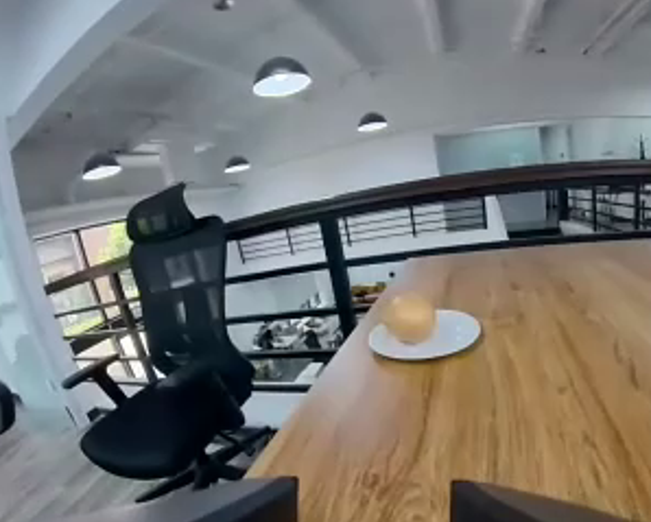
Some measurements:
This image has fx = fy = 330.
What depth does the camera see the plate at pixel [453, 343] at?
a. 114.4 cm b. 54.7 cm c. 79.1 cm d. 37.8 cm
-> d
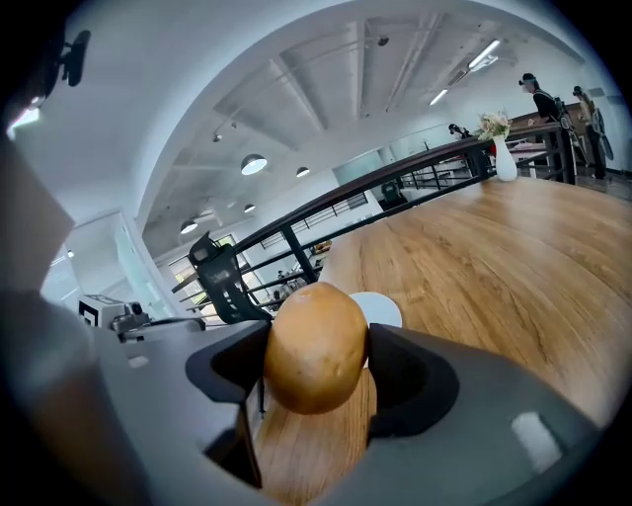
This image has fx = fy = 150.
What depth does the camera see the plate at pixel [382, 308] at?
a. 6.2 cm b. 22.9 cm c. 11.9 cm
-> b
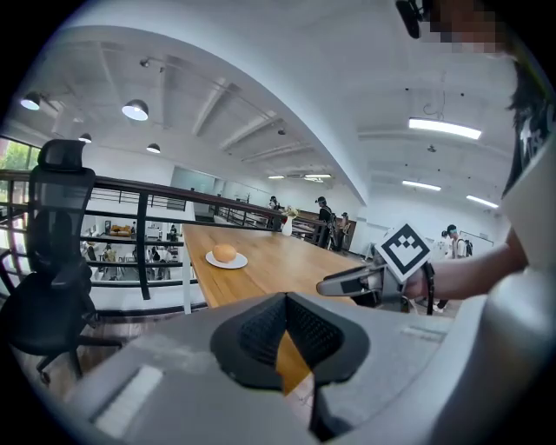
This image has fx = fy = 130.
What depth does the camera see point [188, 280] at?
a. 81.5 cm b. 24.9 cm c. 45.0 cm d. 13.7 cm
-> a
